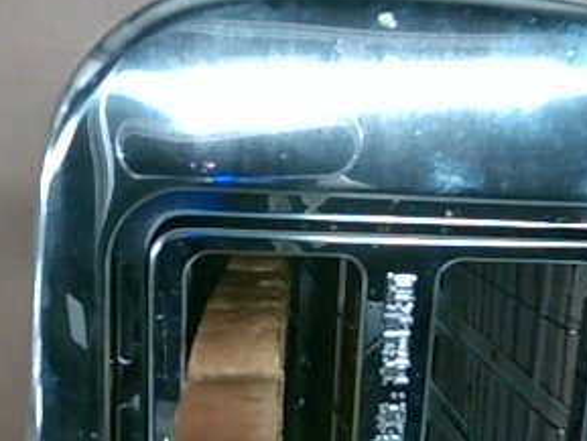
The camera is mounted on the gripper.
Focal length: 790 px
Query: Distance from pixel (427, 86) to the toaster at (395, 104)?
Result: 0.3 in
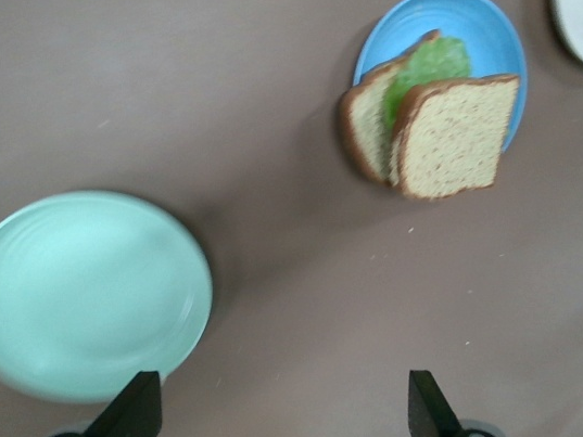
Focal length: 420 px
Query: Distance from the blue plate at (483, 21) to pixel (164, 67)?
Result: 12.7 in
